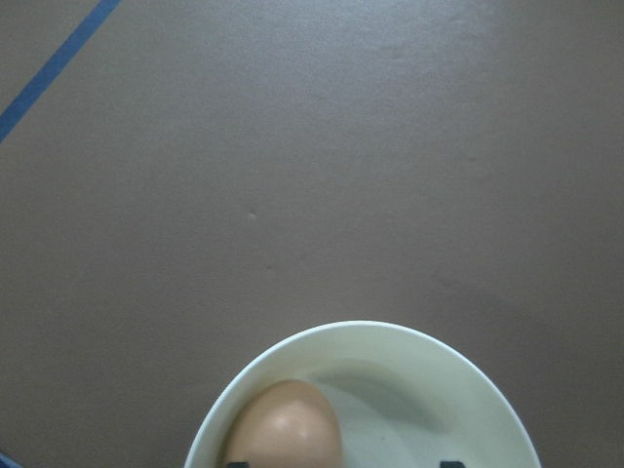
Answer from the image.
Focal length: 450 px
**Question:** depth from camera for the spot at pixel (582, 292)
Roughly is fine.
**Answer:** It's 23cm away.

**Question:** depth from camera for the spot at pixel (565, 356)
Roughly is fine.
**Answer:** It's 22cm away.

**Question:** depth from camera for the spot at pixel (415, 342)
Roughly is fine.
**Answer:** It's 18cm away.

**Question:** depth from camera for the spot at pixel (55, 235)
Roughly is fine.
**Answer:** It's 22cm away.

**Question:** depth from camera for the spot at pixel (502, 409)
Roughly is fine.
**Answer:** It's 17cm away.

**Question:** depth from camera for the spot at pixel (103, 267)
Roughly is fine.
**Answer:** It's 21cm away.

